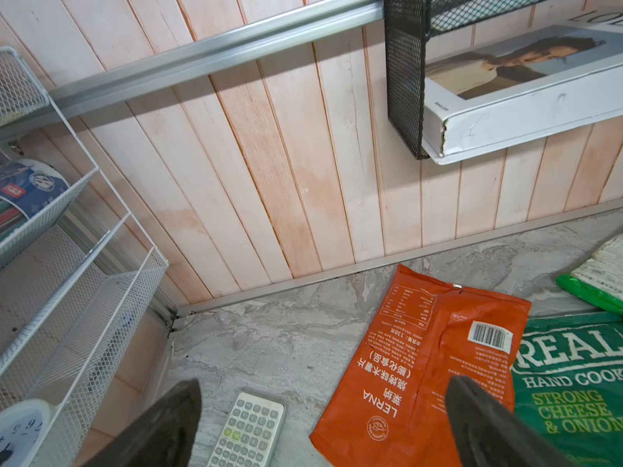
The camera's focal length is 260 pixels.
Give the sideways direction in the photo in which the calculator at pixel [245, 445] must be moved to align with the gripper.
right
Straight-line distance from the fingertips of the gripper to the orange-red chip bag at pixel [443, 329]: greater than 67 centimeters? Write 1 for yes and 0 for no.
0
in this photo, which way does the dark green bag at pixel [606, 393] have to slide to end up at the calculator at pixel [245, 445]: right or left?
left
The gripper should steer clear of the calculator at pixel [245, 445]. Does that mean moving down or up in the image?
up
